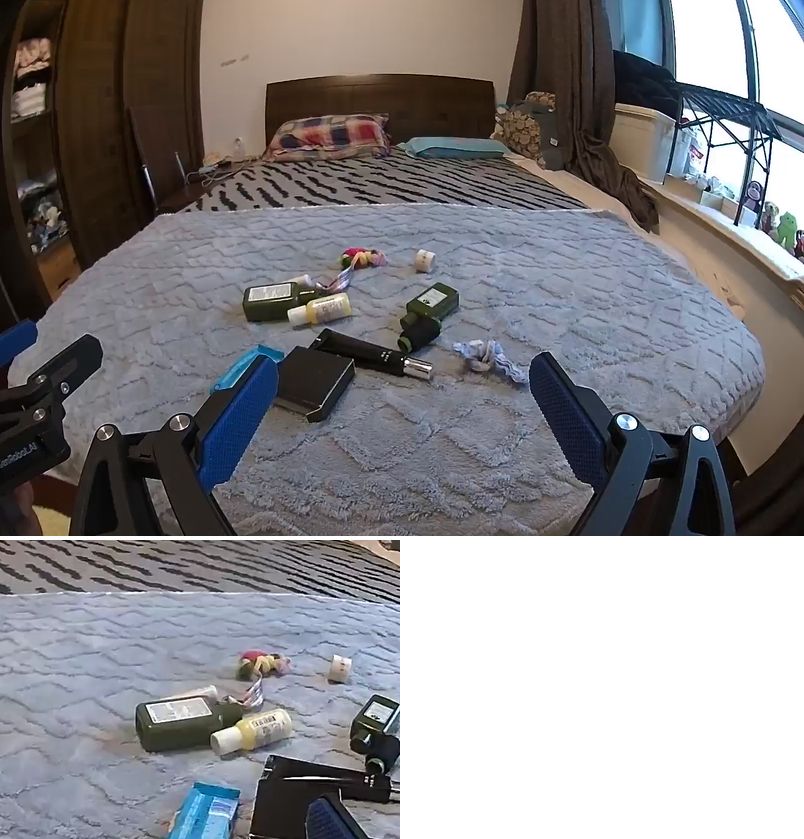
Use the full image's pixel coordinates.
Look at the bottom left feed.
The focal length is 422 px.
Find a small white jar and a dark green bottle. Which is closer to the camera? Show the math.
Small white jar: pixel (340, 667), depth: about 48.3 cm
Dark green bottle: pixel (182, 723), depth: about 39.0 cm
Compare the depths: 39.0 < 48.3
Closer to the camera: dark green bottle
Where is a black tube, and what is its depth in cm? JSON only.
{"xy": [350, 779], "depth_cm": 32.0}
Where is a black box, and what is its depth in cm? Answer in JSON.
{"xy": [282, 822], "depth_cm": 28.1}
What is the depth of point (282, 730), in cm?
39.1
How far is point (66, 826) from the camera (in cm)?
30.6
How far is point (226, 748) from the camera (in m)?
0.382
